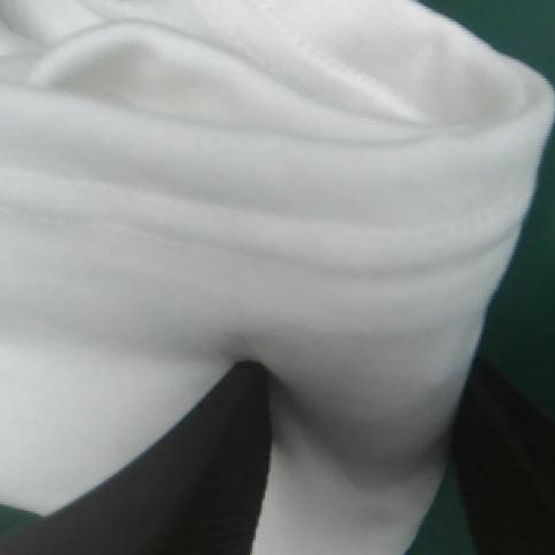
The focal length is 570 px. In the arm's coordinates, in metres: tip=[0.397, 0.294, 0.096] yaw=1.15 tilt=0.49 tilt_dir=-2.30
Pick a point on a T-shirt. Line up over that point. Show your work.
T-shirt: pixel (269, 231)
Spot straight below the gripper: (356, 400)
Error right in the image ≈ -0.013 m
Error up in the image ≈ 0.038 m
Image right, in the arm's axes = (cos(yaw), sin(yaw)) = (cos(1.15), sin(1.15)) = (0.408, 0.913)
Image up, in the arm's axes = (-sin(yaw), cos(yaw)) = (-0.913, 0.408)
Move = error right · image right + error up · image up = -0.013 · (0.408, 0.913) + 0.038 · (-0.913, 0.408) = (-0.040, 0.004) m
Target = tip + move = (0.397, 0.294) + (-0.040, 0.004) = (0.357, 0.298) m
Distance to move = √((-0.040)² + 0.004²) = 0.040 m
Already lined up (within 0.02 m)? 0.040 ≥ 0.02, so no
